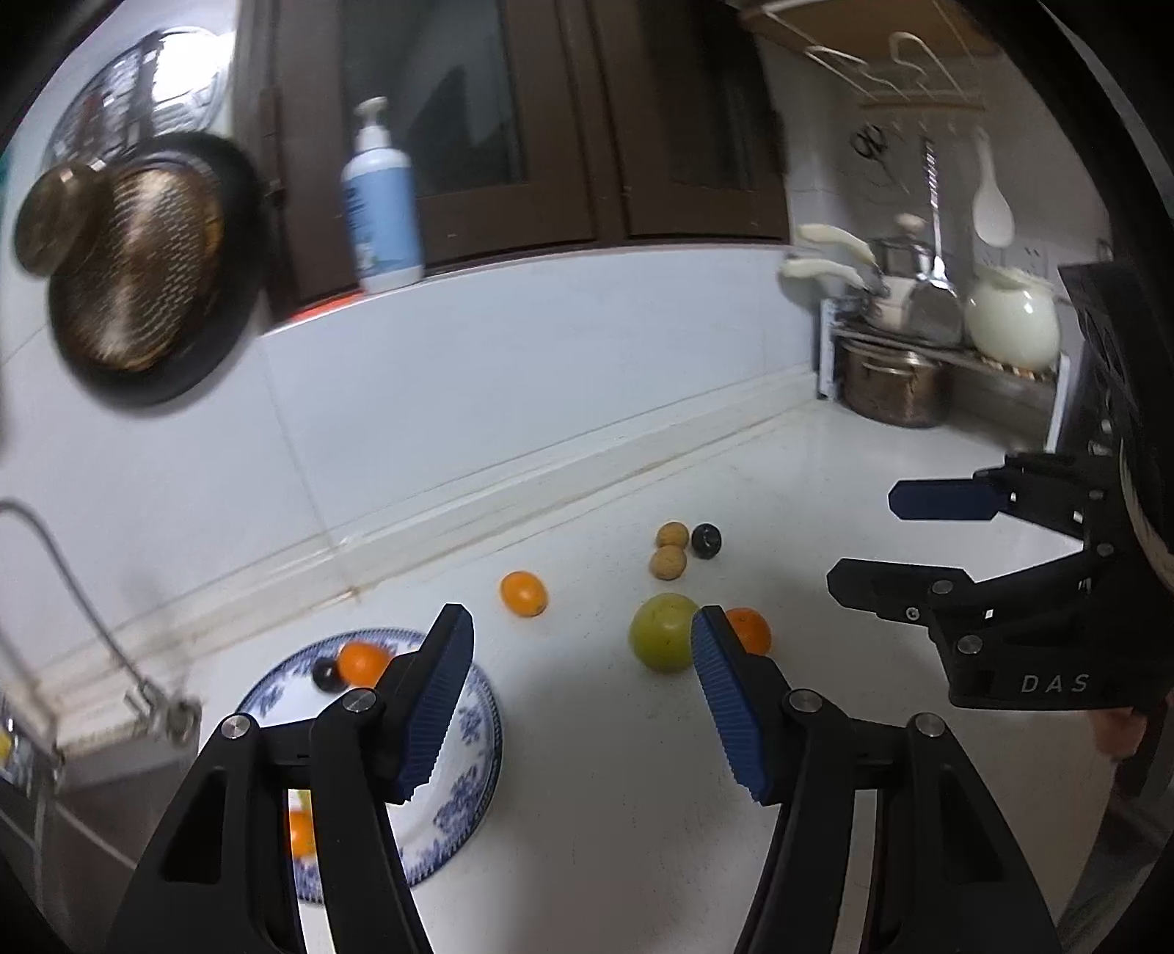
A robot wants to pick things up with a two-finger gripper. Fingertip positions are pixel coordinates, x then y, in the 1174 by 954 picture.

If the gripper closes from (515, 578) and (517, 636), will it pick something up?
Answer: Yes

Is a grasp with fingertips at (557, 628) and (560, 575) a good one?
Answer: No

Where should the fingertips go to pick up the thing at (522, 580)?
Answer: [[490, 617], [559, 587]]

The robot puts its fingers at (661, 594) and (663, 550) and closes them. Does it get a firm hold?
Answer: Yes

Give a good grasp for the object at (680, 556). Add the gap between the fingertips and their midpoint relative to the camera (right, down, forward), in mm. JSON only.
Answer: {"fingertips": [[627, 570], [709, 570]], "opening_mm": 65, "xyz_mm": [69, 57, 349]}

